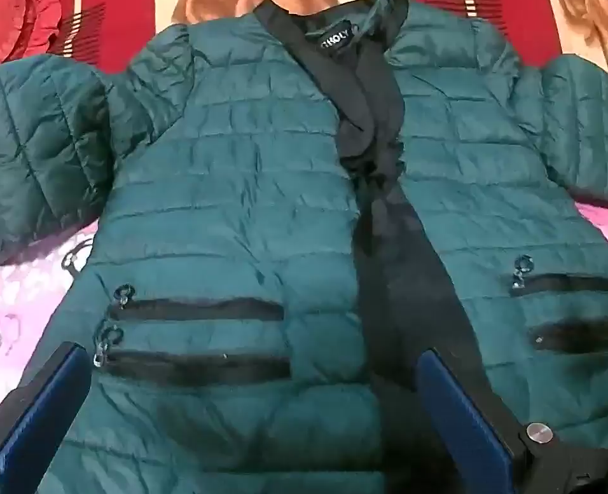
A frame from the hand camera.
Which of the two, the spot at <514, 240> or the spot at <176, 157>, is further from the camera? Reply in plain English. The spot at <176, 157>, it's more distant.
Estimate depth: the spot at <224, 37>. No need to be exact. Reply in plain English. I'd estimate 38 centimeters.
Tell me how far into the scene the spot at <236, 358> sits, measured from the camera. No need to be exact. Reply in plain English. Maybe 21 centimeters.
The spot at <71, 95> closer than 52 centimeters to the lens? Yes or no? Yes
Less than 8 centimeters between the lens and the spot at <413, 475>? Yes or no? No
